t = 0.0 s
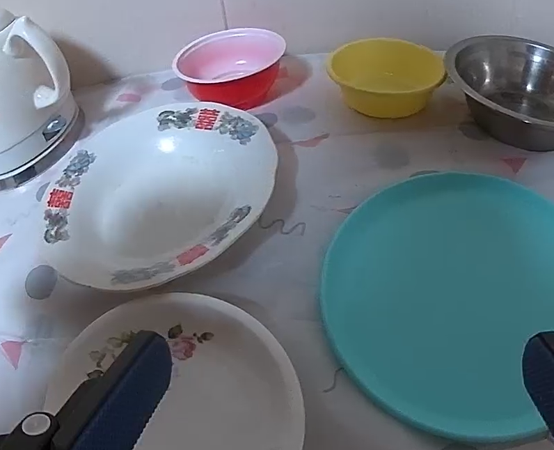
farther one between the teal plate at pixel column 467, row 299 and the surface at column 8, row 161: surface at column 8, row 161
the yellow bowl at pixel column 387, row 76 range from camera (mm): 420
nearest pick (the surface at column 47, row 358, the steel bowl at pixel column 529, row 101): surface at column 47, row 358
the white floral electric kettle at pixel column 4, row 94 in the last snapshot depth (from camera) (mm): 340
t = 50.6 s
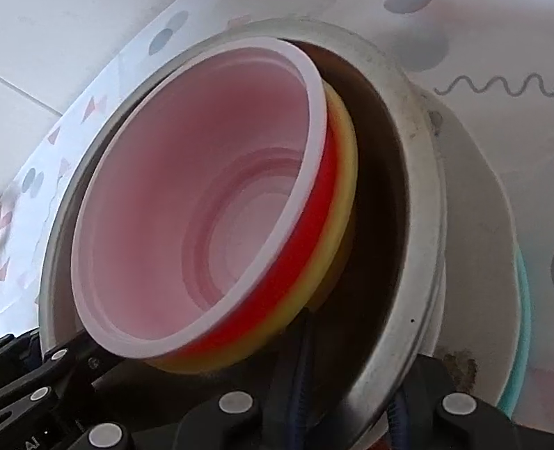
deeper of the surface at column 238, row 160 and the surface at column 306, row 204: surface at column 238, row 160
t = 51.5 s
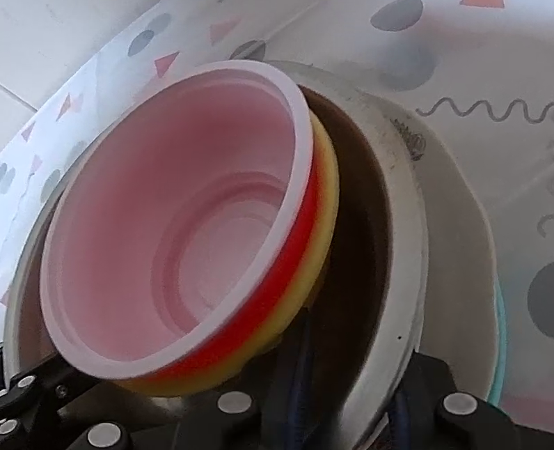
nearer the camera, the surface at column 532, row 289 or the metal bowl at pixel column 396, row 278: metal bowl at pixel column 396, row 278
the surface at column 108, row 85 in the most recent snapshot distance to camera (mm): 343
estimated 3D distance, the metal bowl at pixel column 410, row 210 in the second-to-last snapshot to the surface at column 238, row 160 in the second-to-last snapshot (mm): 92
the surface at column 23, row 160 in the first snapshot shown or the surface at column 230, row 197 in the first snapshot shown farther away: surface at column 23, row 160 in the first snapshot shown
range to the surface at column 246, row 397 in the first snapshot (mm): 229
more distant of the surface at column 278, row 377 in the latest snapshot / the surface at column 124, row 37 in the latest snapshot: surface at column 124, row 37 in the latest snapshot
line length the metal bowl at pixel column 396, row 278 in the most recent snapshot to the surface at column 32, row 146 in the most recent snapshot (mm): 415
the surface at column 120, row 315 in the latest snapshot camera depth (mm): 157
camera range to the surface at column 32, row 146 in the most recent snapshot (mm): 387
